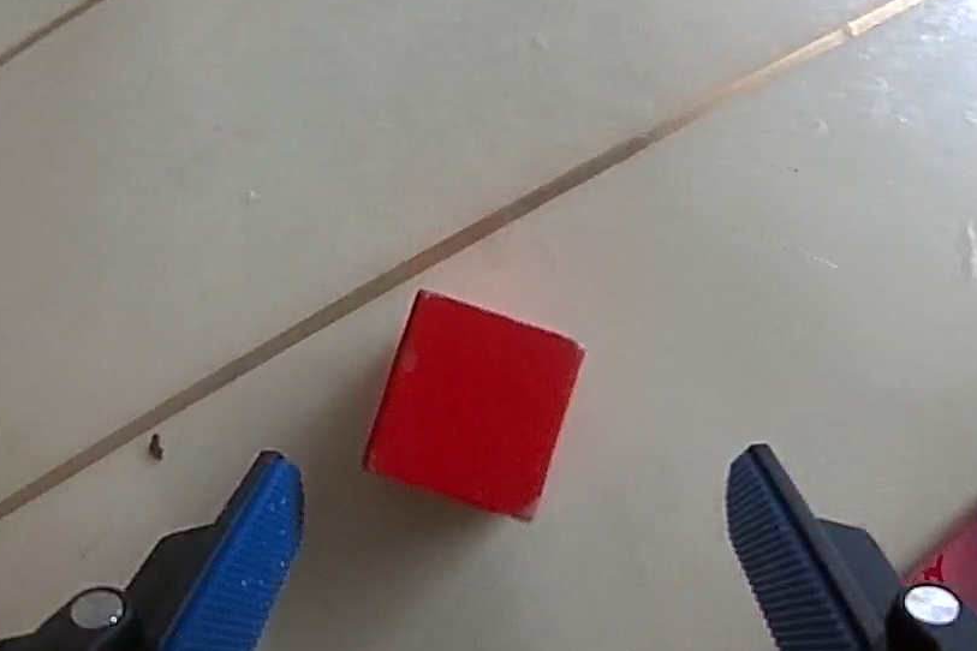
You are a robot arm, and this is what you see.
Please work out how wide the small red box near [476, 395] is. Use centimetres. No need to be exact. 3cm
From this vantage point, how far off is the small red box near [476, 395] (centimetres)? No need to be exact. 11cm
